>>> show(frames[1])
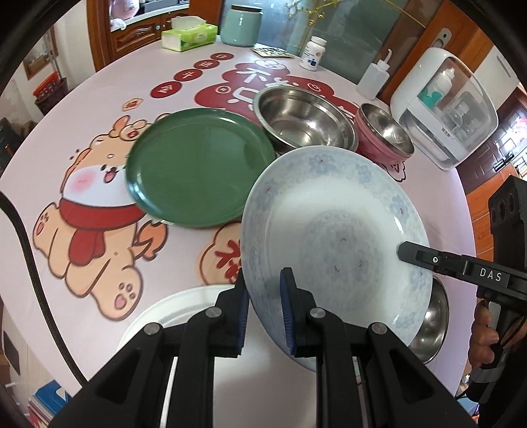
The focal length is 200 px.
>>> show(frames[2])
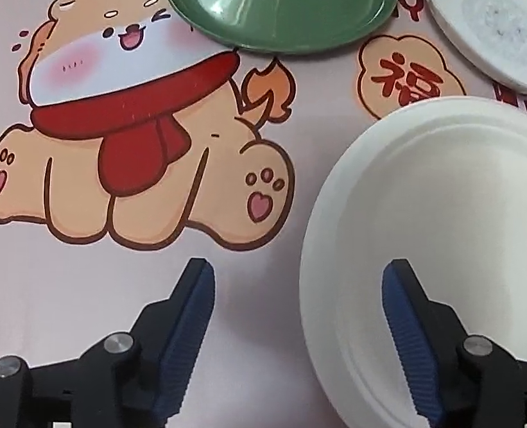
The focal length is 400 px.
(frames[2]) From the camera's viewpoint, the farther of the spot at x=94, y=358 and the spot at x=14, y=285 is the spot at x=14, y=285.
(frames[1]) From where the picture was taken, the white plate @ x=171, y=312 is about 15 cm away.
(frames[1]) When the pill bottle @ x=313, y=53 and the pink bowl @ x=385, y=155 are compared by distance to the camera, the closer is the pink bowl.
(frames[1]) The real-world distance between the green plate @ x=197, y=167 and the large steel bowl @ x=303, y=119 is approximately 18 cm.
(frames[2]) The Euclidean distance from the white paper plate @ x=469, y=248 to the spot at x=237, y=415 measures 16 cm.
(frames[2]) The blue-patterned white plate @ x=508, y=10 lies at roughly 26 cm from the camera.
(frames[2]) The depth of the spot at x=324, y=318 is 18 cm.
